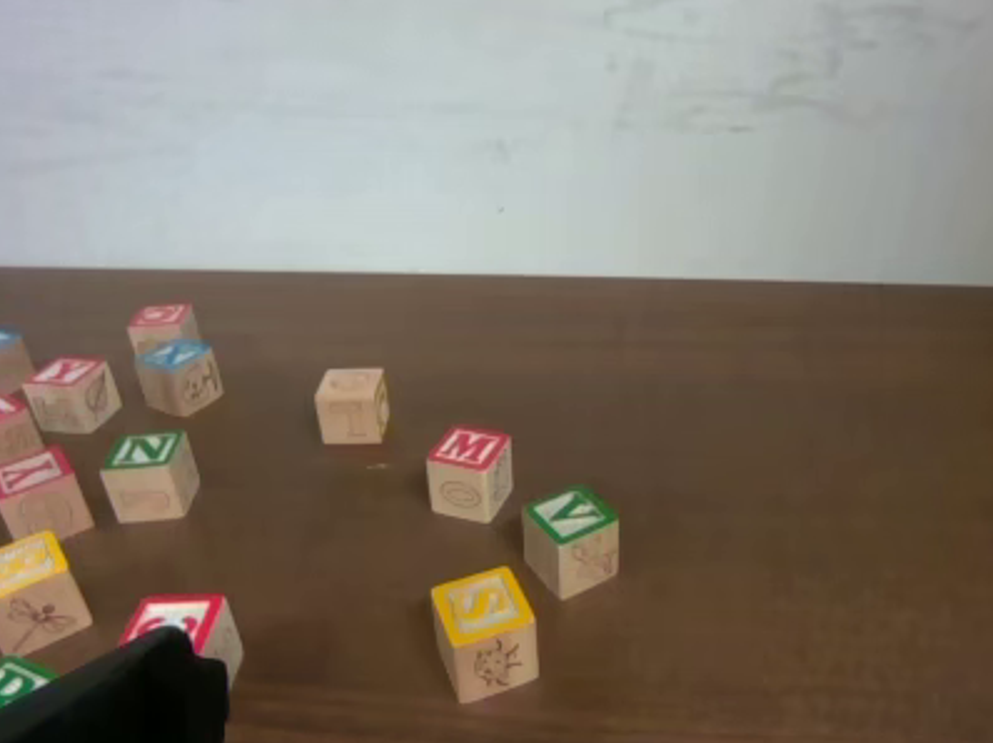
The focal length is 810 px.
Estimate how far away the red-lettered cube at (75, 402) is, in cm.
44.3
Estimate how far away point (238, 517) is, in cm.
37.9
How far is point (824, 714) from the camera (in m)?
0.287
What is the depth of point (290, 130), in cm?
57.5
